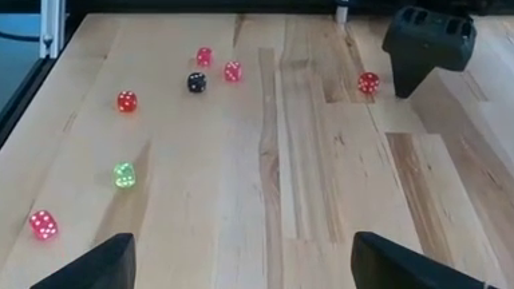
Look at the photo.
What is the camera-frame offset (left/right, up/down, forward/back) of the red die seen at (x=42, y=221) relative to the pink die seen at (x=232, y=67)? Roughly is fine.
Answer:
131mm left, then 132mm down, then 127mm back.
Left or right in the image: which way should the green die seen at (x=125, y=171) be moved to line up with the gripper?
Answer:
Right.
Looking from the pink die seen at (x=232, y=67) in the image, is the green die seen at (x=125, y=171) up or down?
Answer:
Down.
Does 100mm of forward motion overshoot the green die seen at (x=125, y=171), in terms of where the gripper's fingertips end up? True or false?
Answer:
False.
